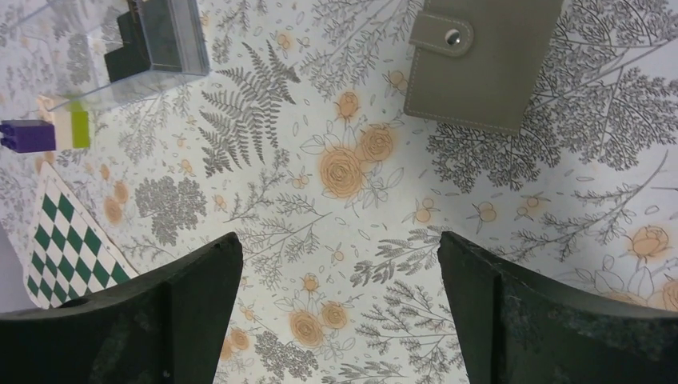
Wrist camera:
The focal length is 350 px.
the card holder at column 480, row 65 distance from the point at column 5, row 241: 901mm
the credit cards at column 155, row 36 range from camera: 317mm
depth to the card holder at column 480, row 65: 216mm
the point at column 592, row 148 camera distance: 212mm
the point at column 427, row 193 camera distance: 266mm
the point at column 387, row 222 or the point at column 79, row 202 in front: The point at column 387, row 222
depth separation the point at column 348, row 298 to the point at column 5, row 241: 355mm
